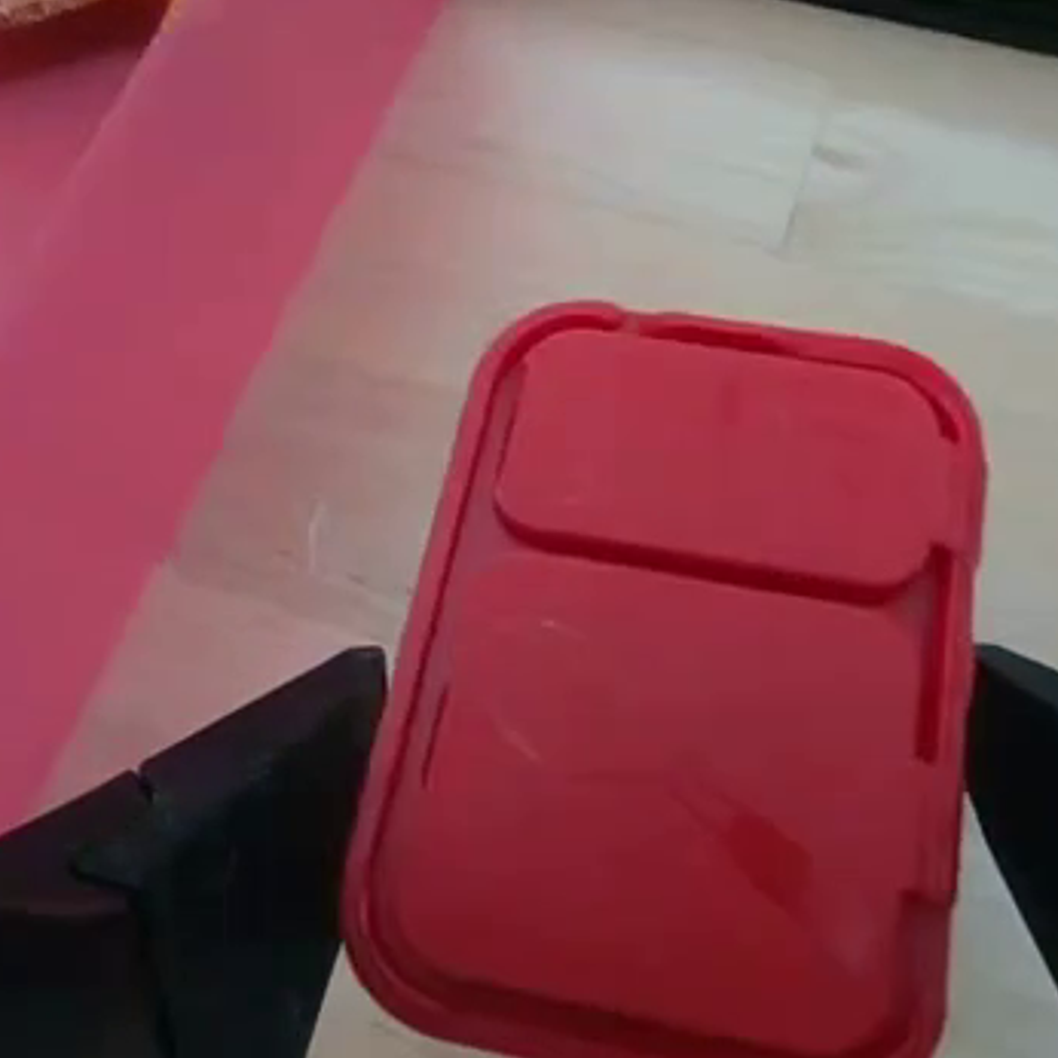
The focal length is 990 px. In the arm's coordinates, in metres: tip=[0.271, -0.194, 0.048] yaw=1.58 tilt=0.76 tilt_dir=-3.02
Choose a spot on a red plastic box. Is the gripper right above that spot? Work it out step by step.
Red plastic box: at (658, 860)
Spot straight below the gripper: (667, 682)
Offset right in the picture: about -0.001 m
Offset up in the picture: about -0.020 m
Picture right, in the arm's axes = (cos(yaw), sin(yaw)) = (cos(1.58), sin(1.58)) = (-0.009, 1.000)
Picture up, in the arm's axes = (-sin(yaw), cos(yaw)) = (-1.000, -0.009)
Move = offset right * picture right + offset up * picture up = -0.001 * (-0.009, 1.000) + (-0.020) * (-1.000, -0.009) = (0.020, -0.001) m
New position = tip + move = (0.271, -0.194) + (0.020, -0.001) = (0.291, -0.195) m
Length of the move = sqrt(0.020^2 + (-0.001)^2) = 0.02002 m
Lined up (within 0.02 m)? 0.02002 >= 0.02, so no
